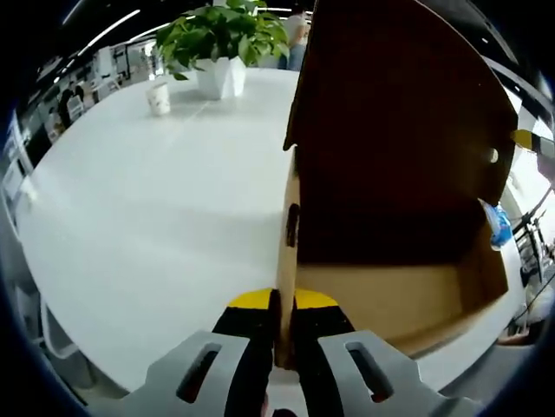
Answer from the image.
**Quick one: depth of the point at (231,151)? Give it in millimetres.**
278 mm.

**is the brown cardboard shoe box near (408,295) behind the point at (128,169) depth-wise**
No.

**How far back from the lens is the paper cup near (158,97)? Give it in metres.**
0.319 m.

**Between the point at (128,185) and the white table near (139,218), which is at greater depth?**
The point at (128,185).

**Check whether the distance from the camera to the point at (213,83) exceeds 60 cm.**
No.

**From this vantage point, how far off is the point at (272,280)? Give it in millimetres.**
165 mm.

